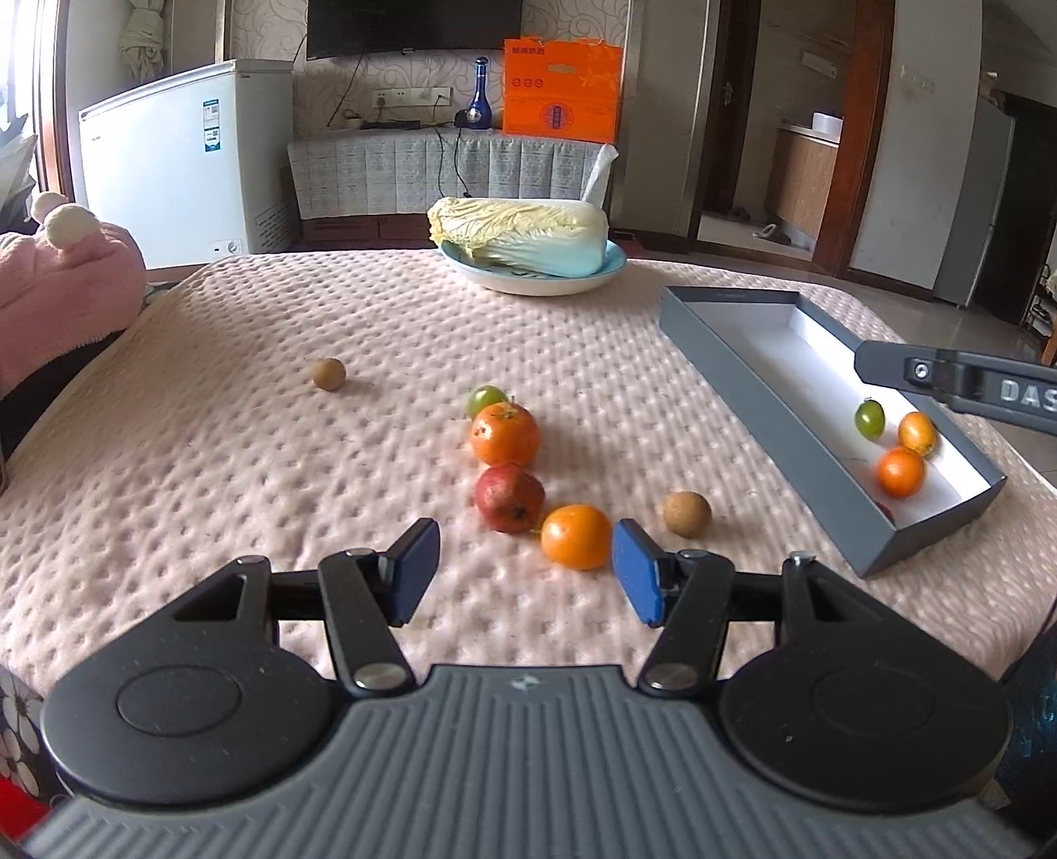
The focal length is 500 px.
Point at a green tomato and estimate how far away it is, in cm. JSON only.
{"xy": [489, 395], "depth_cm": 30.2}
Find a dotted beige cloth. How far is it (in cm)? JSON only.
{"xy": [196, 448], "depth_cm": 27.3}
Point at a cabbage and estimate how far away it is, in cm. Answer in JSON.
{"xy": [552, 236], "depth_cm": 47.7}
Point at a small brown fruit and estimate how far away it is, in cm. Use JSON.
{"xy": [688, 514], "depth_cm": 24.0}
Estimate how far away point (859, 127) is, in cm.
182.5
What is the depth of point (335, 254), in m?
0.57
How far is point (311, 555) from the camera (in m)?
0.22
